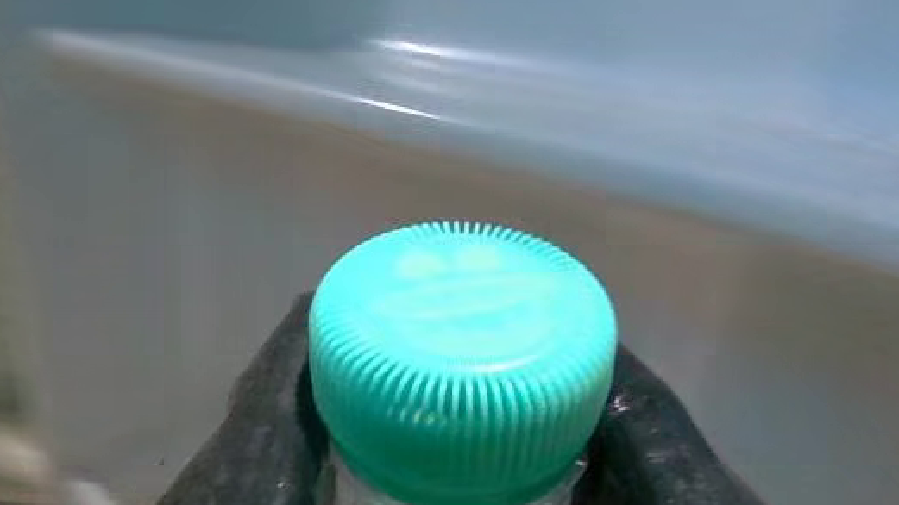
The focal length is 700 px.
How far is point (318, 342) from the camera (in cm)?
7.0
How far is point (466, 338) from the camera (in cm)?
6.6
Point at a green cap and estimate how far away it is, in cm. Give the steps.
Location: (463, 336)
Opposite edges: (311, 368), (611, 368)
Size in pixels = 611 - 311 = 300 px
Actual size ≈ 3.0 cm
Depth = focal length * actual size / size in pixels = 700 * 3.0 / 300 = 7.0 cm
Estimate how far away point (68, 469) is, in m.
0.363
